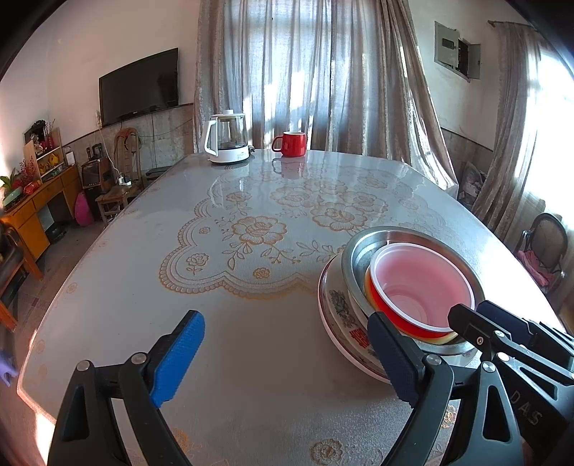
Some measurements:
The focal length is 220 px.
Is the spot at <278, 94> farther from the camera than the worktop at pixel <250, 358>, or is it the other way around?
The spot at <278, 94>

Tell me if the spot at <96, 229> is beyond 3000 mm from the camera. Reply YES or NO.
NO

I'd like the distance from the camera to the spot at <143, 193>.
Roughly 50.1 cm

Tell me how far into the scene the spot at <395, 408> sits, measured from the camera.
Roughly 14.4 cm

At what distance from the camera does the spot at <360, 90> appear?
Roughly 138.2 cm

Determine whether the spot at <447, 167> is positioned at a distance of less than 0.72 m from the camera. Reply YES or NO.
NO

